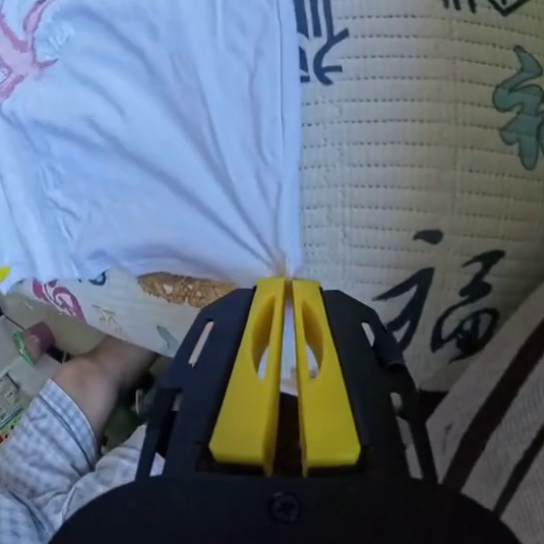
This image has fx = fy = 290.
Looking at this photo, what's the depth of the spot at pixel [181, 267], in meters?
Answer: 0.217 m
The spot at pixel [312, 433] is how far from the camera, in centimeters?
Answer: 6.1 cm
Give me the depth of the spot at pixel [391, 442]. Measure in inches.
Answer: 2.2 in
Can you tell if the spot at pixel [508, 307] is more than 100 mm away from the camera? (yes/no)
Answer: yes
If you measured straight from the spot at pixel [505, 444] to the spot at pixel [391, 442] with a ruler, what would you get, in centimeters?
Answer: 7.0 cm
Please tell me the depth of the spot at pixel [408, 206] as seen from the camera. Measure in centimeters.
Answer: 14.6 cm
